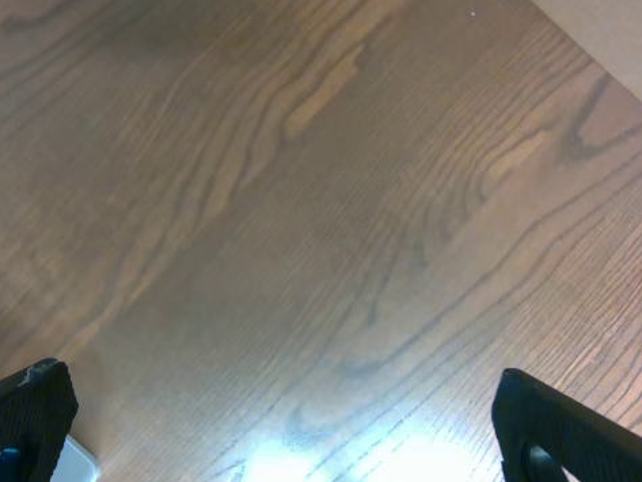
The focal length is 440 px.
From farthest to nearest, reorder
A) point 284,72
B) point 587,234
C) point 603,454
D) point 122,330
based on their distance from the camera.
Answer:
point 587,234, point 284,72, point 122,330, point 603,454

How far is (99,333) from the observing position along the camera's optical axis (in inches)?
15.63

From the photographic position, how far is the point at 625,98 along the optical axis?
475 mm

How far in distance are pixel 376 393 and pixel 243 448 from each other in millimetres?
136

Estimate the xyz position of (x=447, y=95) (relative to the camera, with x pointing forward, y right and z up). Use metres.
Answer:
(0.452, 0.124, 0.145)

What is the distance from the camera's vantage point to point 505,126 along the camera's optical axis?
18.02 inches

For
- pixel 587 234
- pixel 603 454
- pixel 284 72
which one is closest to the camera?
pixel 603 454

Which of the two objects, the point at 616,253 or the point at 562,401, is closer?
the point at 562,401

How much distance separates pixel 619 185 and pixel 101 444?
0.565m

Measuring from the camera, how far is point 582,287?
0.457 meters

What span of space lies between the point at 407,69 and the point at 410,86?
17mm

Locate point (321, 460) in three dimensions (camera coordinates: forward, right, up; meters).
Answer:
(0.416, -0.001, -0.207)

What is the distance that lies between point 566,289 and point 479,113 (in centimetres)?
19.4

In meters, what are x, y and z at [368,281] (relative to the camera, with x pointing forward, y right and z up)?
(0.431, 0.044, -0.039)

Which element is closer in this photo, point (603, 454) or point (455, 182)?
point (603, 454)

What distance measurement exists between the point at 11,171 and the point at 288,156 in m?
0.269

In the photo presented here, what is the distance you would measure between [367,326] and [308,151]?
17.8 cm

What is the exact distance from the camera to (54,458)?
0.085 meters

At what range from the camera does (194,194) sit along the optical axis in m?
0.416

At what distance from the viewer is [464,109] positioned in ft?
1.489

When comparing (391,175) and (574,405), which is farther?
(391,175)

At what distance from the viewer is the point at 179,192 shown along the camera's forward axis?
1.358ft

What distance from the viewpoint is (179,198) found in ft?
1.357
